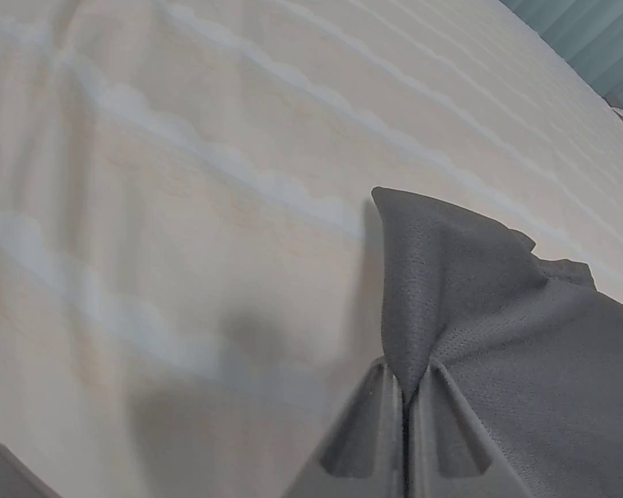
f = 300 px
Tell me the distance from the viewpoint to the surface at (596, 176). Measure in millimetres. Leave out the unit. 304
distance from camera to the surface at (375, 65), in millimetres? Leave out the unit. 201
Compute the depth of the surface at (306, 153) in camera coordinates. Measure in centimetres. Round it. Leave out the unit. 15
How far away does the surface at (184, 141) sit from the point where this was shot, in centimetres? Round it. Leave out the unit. 13
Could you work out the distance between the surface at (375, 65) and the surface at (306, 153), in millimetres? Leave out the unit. 118
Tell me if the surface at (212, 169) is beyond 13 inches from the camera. no
